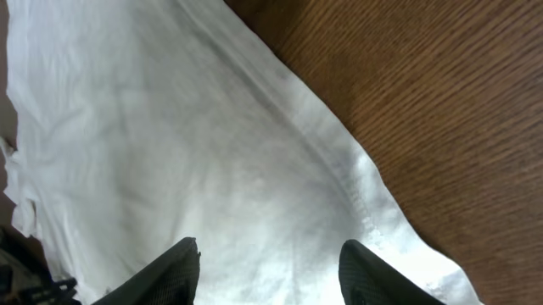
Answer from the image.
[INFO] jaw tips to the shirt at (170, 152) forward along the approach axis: 12.5 centimeters
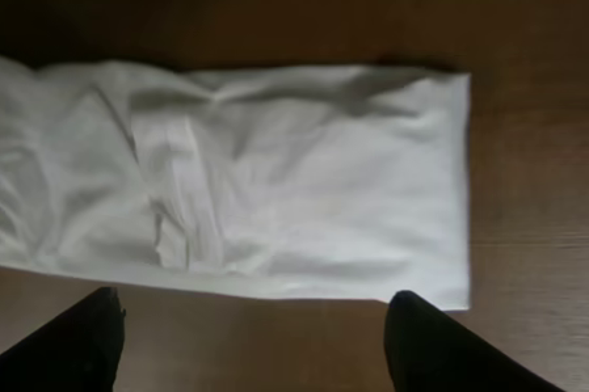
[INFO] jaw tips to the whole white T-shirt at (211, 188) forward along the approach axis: 21.9 centimeters
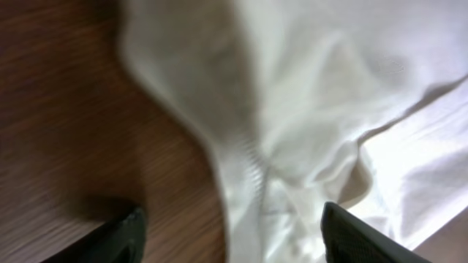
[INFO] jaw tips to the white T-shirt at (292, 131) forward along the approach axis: 3.6 centimeters
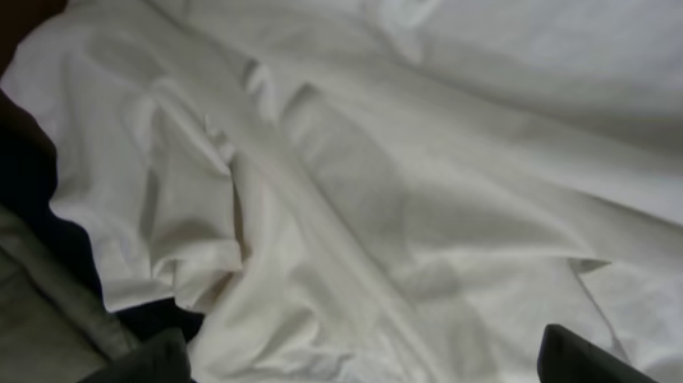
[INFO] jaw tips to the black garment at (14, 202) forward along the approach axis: 16.0 centimeters
